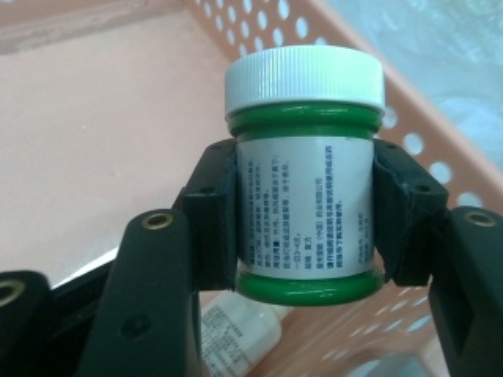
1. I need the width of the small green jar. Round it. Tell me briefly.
Close to 4cm.
